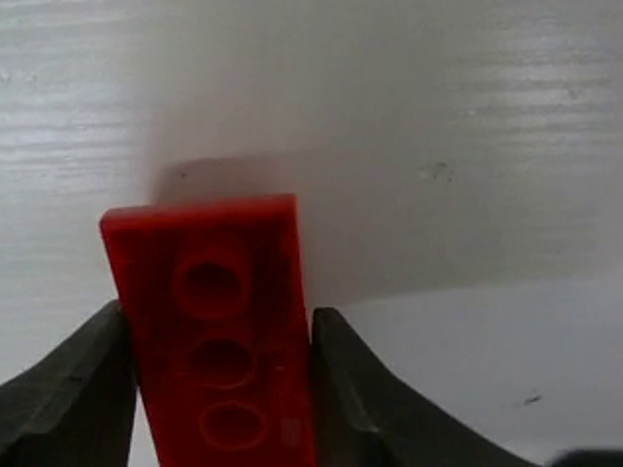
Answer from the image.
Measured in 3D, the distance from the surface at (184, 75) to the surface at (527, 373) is 9.6cm.
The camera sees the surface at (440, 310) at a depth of 15.9cm.
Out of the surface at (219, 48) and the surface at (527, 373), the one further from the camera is the surface at (527, 373).
